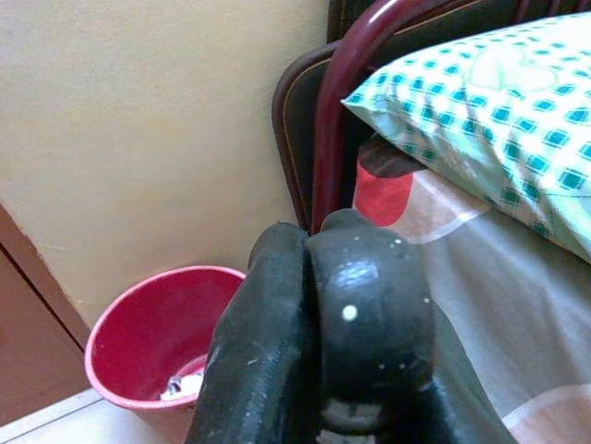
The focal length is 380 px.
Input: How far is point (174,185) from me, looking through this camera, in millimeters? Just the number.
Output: 601
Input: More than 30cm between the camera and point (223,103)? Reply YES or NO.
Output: YES
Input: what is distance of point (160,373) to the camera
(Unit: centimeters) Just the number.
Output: 74
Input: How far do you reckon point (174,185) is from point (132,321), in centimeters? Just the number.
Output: 27
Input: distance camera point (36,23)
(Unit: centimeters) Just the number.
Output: 42
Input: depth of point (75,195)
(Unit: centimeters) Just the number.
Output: 55
